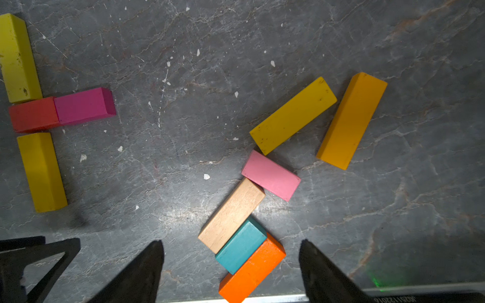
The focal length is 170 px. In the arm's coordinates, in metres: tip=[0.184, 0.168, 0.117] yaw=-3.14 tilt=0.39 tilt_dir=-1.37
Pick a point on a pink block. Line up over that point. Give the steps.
Pink block: at (261, 171)
Where the gripper would land: (243, 192)
Error right in the picture ~ 0.021 m
Error up in the picture ~ 0.024 m
Picture right, in the arm's axes = (cos(yaw), sin(yaw)) = (cos(-3.14), sin(-3.14)) = (-1.000, -0.002)
Picture up, in the arm's axes = (-sin(yaw), cos(yaw)) = (0.002, -1.000)
Move = error right * picture right + error up * picture up = 0.021 * (-1.000, -0.002) + 0.024 * (0.002, -1.000) = (-0.021, -0.024) m
Target = tip + move = (0.184, 0.168) + (-0.021, -0.024) = (0.163, 0.144) m
Length of the move = sqrt((-0.021)**2 + (-0.024)**2) = 0.032 m
Lined up to begin with (within 0.02 m)? 0.032 >= 0.02, so no
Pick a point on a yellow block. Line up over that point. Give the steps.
Yellow block: at (315, 98)
Where the gripper would land: (243, 192)
Error right in the picture ~ 0.075 m
Error up in the picture ~ 0.097 m
Picture right, in the arm's axes = (cos(yaw), sin(yaw)) = (cos(-3.14), sin(-3.14)) = (-1.000, -0.002)
Picture up, in the arm's axes = (-sin(yaw), cos(yaw)) = (0.002, -1.000)
Move = error right * picture right + error up * picture up = 0.075 * (-1.000, -0.002) + 0.097 * (0.002, -1.000) = (-0.075, -0.097) m
Target = tip + move = (0.184, 0.168) + (-0.075, -0.097) = (0.109, 0.071) m
Length of the move = sqrt((-0.075)**2 + (-0.097)**2) = 0.123 m
Lined up to begin with (within 0.02 m)? 0.123 >= 0.02, so no
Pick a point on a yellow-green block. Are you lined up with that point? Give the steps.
Yellow-green block: at (36, 145)
Where the gripper would land: (243, 192)
Error right in the picture ~ -0.245 m
Error up in the picture ~ 0.047 m
Picture right, in the arm's axes = (cos(yaw), sin(yaw)) = (cos(-3.14), sin(-3.14)) = (-1.000, -0.002)
Picture up, in the arm's axes = (-sin(yaw), cos(yaw)) = (0.002, -1.000)
Move = error right * picture right + error up * picture up = -0.245 * (-1.000, -0.002) + 0.047 * (0.002, -1.000) = (0.245, -0.047) m
Target = tip + move = (0.184, 0.168) + (0.245, -0.047) = (0.429, 0.121) m
Length of the move = sqrt(0.245**2 + (-0.047)**2) = 0.249 m
Lined up (within 0.02 m)? 0.249 >= 0.02, so no
